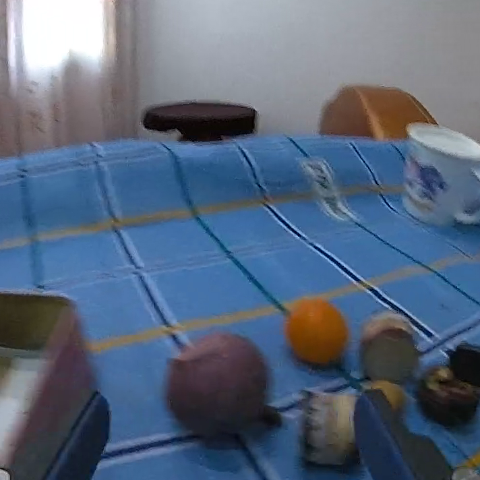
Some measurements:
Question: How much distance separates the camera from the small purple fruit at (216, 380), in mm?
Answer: Approximately 166 mm.

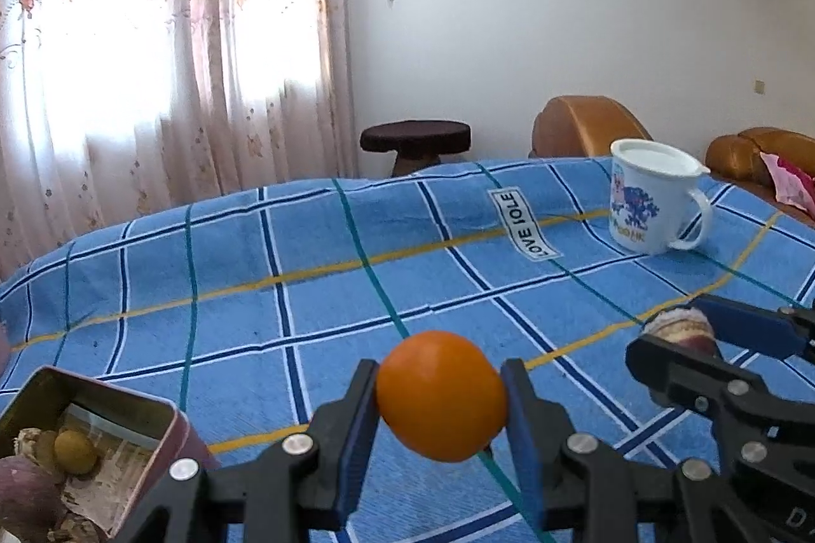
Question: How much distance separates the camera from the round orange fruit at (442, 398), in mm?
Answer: Approximately 96 mm.

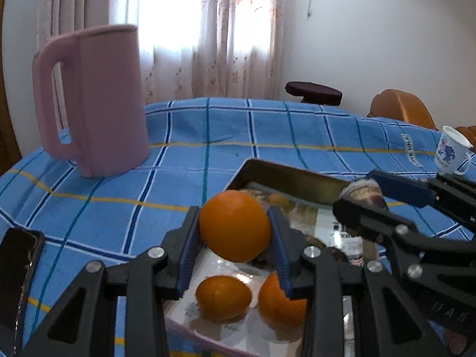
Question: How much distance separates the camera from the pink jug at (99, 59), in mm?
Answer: Approximately 209 mm.

